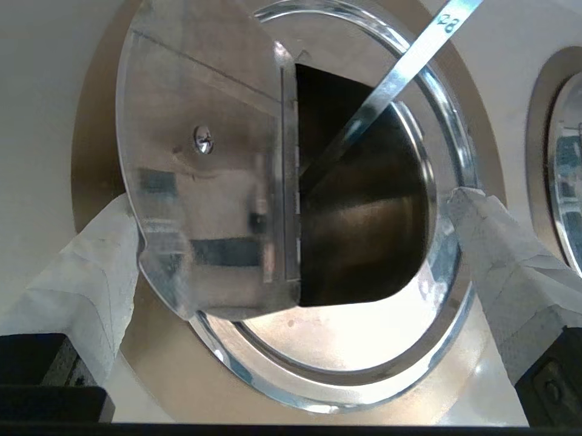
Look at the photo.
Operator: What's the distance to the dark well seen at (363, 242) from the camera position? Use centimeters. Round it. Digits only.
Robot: 24
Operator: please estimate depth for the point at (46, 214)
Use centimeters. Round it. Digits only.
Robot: 15
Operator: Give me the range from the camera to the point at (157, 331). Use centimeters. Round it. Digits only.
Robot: 17
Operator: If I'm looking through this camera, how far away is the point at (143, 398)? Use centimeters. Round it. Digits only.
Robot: 16
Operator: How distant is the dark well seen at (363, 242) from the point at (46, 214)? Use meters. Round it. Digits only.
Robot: 0.17
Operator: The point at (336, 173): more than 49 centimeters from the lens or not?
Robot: No
